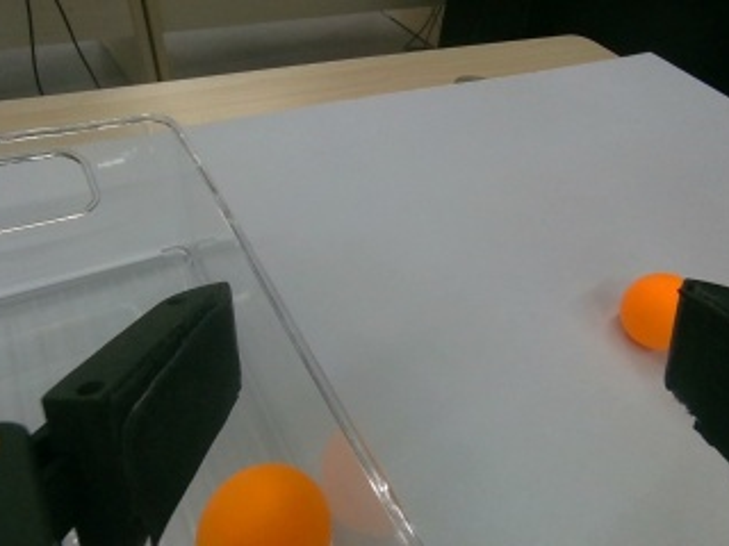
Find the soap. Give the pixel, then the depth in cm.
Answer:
Not in the image
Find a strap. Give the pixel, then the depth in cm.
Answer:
Not found
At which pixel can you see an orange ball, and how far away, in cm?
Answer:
column 263, row 508, 14.8 centimeters
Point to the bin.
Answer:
column 58, row 240
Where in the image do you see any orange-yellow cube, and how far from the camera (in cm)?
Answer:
Not in this picture
